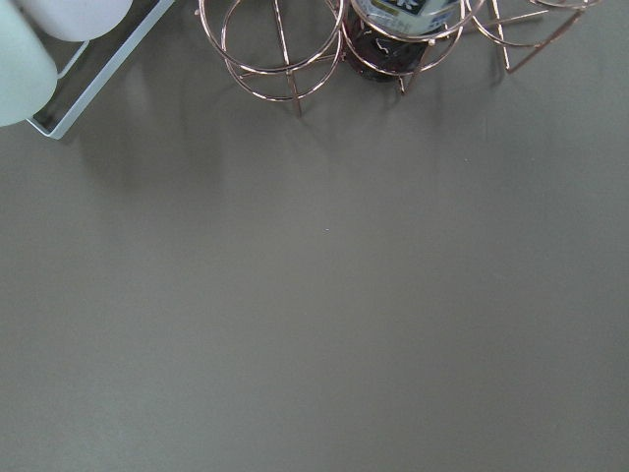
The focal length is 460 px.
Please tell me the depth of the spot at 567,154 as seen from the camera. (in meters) 0.382
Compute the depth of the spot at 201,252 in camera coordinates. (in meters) 0.394
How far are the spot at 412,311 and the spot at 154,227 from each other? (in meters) 0.232
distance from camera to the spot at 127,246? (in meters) 0.396
